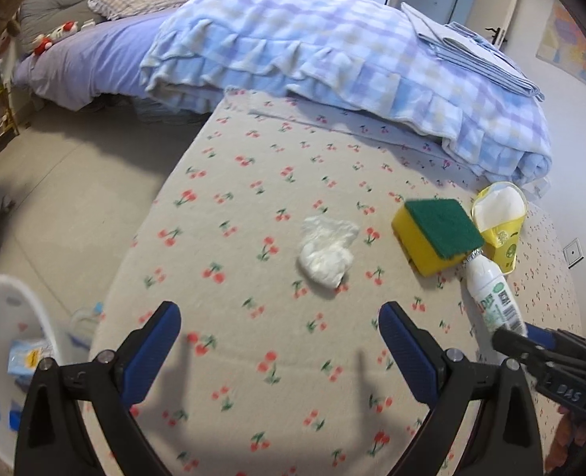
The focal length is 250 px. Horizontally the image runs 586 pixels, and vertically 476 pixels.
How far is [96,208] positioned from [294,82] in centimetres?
56.7

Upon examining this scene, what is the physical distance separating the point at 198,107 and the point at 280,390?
478 millimetres

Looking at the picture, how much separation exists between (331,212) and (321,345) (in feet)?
0.345

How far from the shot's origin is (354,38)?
22.1 cm

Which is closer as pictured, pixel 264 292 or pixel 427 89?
pixel 264 292

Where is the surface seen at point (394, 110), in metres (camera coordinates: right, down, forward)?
(0.122, -0.148, 0.243)

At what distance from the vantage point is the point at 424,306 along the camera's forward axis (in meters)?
0.167

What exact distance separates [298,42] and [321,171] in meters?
0.183

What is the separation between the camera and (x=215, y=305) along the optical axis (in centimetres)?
13.8

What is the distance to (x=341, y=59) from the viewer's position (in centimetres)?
22.5

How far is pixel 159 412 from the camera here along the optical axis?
0.308 ft

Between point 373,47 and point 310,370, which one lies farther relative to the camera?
point 373,47

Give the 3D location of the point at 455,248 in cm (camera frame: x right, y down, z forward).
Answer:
(13.4, 0.8, 16.9)

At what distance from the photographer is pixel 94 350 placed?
100 millimetres

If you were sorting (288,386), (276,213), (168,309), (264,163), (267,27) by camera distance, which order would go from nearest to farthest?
(168,309) → (288,386) → (276,213) → (264,163) → (267,27)

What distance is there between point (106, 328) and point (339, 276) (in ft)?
0.498

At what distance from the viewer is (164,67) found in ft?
0.881

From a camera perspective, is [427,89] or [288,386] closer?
[288,386]

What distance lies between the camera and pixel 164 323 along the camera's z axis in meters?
0.089

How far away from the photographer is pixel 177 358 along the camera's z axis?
115mm

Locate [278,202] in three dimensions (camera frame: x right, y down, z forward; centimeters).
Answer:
(-1.1, -2.8, 19.1)

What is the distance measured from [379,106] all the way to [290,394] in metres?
0.287

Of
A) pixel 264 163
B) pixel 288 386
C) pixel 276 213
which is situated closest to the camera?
pixel 288 386
